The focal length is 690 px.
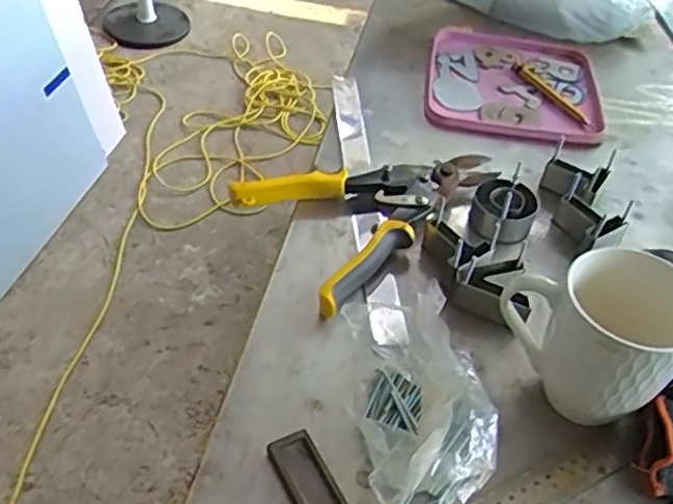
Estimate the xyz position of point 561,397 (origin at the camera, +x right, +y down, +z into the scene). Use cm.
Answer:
(15.0, 9.7, 45.9)

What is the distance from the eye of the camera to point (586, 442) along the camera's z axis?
459 mm

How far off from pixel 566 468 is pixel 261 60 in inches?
73.44

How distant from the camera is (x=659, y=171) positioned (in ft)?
2.29

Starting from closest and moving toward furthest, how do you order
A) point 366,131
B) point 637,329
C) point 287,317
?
point 637,329 < point 287,317 < point 366,131

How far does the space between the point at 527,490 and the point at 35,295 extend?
130.3cm

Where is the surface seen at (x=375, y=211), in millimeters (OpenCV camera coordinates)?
(34, -36, 601)

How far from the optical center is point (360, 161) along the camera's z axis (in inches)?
26.00

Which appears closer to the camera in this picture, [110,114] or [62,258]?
[62,258]

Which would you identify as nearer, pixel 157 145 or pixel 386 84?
pixel 386 84

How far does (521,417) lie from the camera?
1.560ft

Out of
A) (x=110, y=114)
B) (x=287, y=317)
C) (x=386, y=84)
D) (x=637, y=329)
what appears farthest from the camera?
(x=110, y=114)

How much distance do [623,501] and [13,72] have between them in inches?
58.74

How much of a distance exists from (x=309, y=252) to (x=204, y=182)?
1286 mm

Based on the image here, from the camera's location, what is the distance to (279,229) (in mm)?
1677

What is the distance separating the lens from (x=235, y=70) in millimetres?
2109

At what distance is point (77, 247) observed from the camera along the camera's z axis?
1.59m

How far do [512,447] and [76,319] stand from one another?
3.927 feet

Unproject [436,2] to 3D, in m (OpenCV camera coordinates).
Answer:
(0.127, -0.317, 0.876)

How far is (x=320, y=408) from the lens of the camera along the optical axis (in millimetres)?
467

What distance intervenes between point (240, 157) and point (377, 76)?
1.06 metres

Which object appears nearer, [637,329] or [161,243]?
[637,329]

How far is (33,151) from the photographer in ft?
5.12
